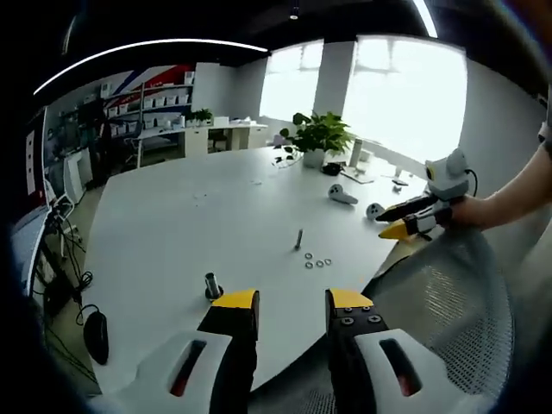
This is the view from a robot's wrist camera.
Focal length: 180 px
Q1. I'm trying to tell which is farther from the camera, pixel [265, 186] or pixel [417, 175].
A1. Pixel [417, 175].

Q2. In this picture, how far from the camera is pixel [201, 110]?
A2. 9.2 feet.

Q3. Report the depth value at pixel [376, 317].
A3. 0.2 feet.

